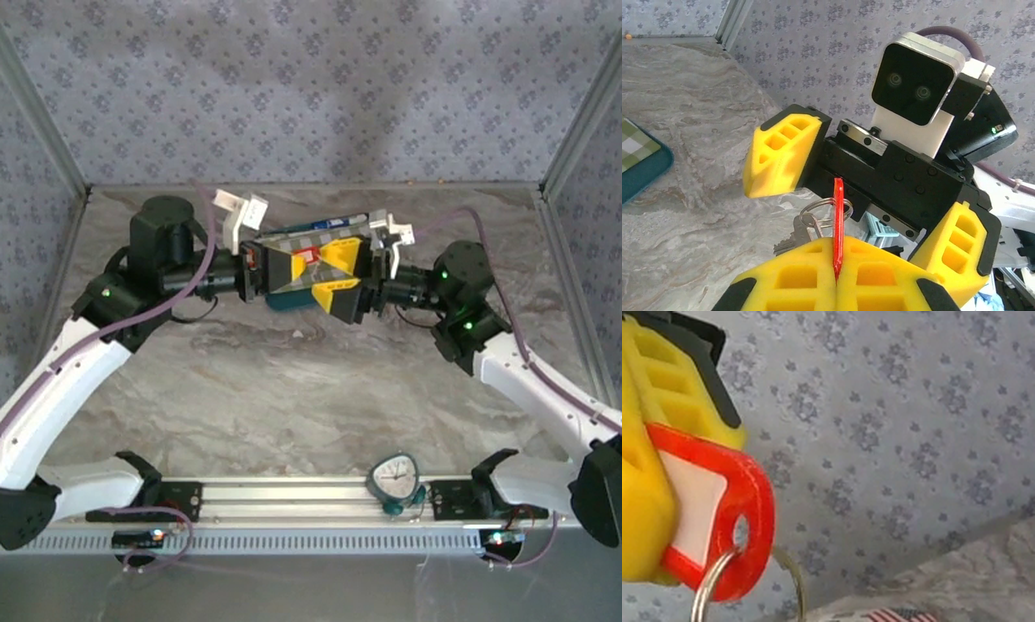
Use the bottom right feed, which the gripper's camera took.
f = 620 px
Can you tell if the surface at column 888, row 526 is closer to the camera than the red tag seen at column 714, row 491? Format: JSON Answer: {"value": false}
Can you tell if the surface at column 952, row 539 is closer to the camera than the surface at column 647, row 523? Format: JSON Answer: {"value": false}
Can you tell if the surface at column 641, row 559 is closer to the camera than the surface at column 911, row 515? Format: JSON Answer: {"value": true}
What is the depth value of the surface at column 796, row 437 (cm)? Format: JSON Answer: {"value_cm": 74.0}
